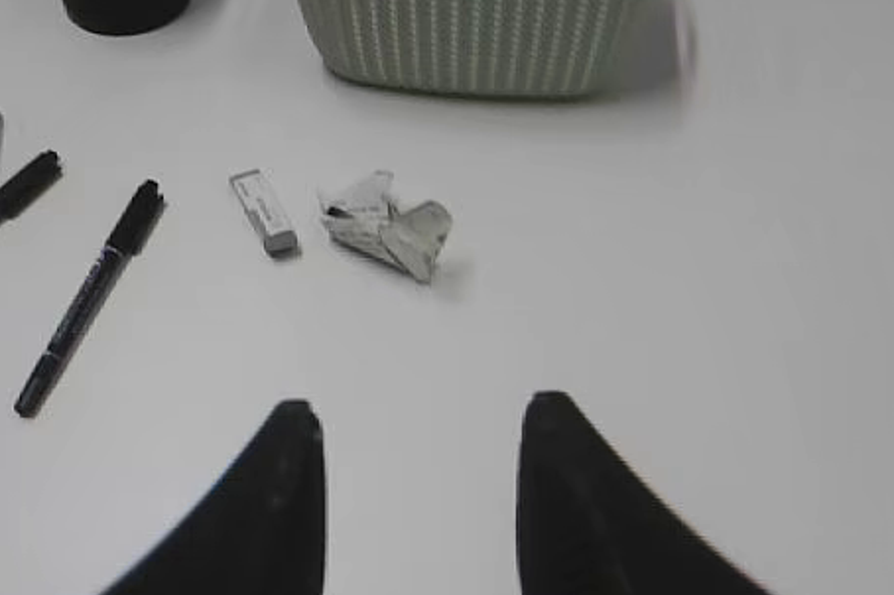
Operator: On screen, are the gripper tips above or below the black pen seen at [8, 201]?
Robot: below
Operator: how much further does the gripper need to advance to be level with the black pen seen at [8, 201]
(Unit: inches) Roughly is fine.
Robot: 14 in
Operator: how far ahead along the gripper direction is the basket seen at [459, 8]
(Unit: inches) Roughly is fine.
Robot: 16 in
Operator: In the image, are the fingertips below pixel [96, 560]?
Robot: no
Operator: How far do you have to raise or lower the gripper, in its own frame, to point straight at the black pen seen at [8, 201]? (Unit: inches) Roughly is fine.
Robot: down 4 in
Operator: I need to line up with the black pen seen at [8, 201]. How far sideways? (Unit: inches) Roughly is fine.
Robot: left 8 in
